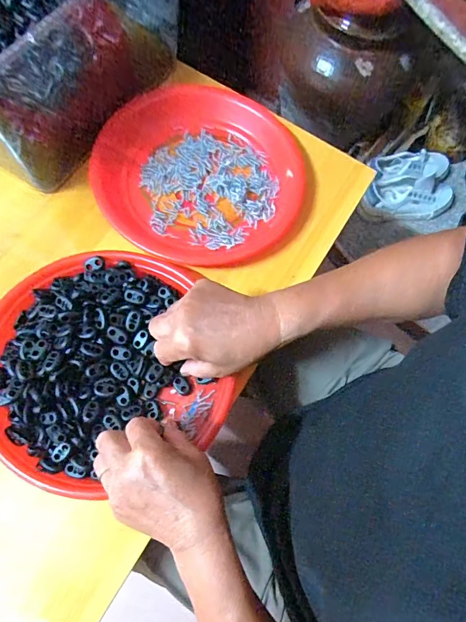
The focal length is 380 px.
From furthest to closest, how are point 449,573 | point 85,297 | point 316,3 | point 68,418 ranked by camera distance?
point 316,3, point 85,297, point 68,418, point 449,573

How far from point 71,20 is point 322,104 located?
71.5 centimetres

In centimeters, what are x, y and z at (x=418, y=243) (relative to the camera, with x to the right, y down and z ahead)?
(18.0, -5.9, 37.7)

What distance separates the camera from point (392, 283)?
36.1 cm

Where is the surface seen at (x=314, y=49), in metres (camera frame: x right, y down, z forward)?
(0.180, -0.521, 0.928)

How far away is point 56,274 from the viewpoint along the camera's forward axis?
1.388 feet

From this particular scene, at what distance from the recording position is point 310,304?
13.75 inches

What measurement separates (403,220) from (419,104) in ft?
0.792

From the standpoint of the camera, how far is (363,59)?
87.9 cm

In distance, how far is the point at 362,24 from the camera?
840 mm

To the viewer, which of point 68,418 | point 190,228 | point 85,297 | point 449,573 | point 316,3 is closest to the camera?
point 449,573

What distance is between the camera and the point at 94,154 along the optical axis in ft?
1.561

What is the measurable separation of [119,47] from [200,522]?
47.1 centimetres

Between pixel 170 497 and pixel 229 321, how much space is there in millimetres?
148

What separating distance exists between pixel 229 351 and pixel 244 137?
0.315 metres

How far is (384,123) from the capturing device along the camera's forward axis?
3.333 ft

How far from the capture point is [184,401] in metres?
0.380

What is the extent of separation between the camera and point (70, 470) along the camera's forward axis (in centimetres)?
33.9

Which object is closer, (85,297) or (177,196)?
(85,297)

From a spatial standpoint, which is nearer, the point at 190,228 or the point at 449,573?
the point at 449,573

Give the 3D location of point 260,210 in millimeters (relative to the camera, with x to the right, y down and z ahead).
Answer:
(34, -107, 478)

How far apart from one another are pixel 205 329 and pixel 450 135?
1.005m

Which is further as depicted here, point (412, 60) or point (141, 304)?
point (412, 60)
